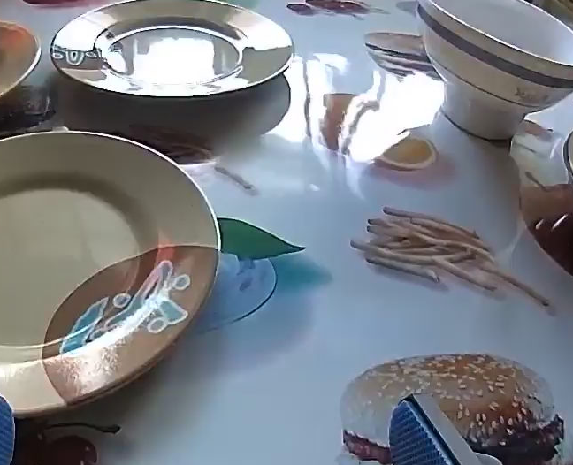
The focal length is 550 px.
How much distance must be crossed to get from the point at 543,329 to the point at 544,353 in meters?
0.012

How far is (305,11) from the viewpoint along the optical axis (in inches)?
16.45

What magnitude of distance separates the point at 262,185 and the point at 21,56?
0.576ft

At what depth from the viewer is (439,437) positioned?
0.095m

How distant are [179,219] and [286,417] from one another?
0.091 m

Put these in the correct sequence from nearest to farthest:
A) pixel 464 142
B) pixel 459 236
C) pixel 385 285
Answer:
pixel 385 285 → pixel 459 236 → pixel 464 142

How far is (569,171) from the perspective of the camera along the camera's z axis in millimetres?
239

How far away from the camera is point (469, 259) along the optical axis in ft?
0.778

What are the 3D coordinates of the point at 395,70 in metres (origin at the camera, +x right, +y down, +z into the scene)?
(0.078, -0.112, 0.361)

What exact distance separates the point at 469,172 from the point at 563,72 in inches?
3.04

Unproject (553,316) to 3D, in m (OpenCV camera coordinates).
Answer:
(0.120, 0.035, 0.219)

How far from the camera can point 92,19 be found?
0.330 m

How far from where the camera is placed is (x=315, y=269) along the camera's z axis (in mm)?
220

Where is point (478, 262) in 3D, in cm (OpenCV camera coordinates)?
(8.8, 1.3, 23.6)

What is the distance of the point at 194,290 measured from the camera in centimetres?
18.8

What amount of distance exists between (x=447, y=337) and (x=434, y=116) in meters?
0.165

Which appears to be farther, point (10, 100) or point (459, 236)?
point (10, 100)

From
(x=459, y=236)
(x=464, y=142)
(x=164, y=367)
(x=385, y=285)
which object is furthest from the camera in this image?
(x=464, y=142)

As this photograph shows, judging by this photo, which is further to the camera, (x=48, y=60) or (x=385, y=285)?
(x=48, y=60)

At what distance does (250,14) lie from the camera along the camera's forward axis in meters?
0.357

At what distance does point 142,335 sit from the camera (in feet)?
0.567

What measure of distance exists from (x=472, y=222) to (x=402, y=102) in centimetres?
10.7

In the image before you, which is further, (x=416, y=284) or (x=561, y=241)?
(x=561, y=241)
